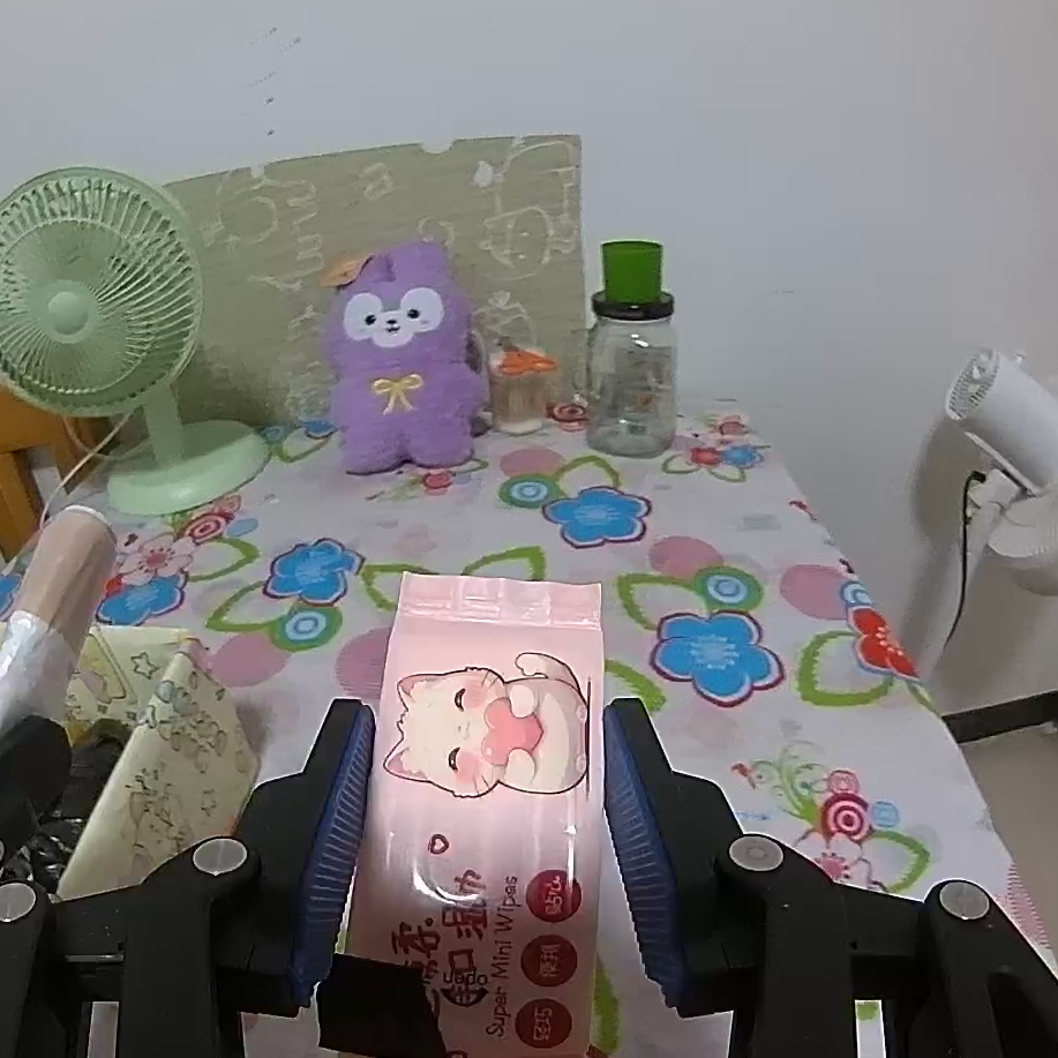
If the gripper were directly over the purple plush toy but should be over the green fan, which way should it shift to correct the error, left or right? left
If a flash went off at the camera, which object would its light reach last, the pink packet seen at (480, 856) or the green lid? the green lid
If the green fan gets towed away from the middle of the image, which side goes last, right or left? right
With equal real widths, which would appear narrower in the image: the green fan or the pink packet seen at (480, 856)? the green fan
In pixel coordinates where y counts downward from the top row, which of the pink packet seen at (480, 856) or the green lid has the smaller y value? the green lid
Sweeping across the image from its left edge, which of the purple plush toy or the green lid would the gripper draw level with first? the purple plush toy
